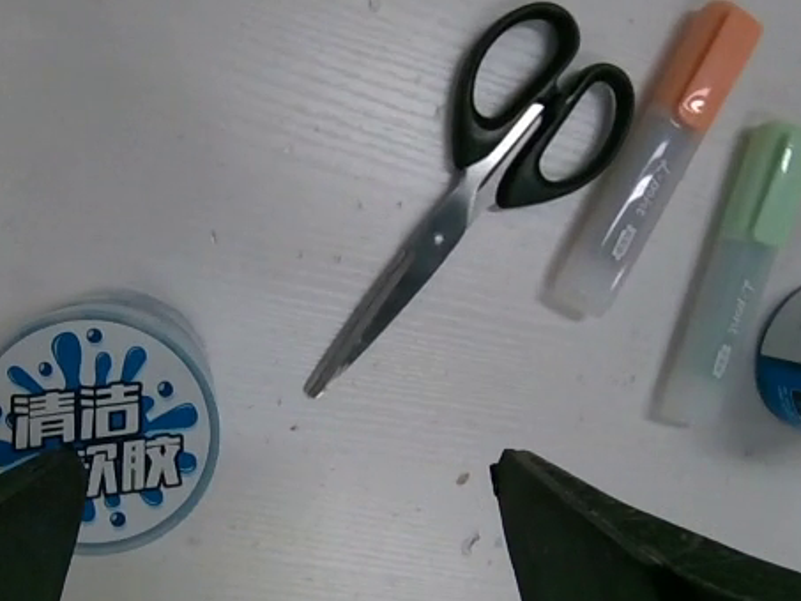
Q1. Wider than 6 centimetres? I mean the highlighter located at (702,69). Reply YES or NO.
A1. NO.

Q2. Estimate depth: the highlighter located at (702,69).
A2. Depth: 0.240 metres.

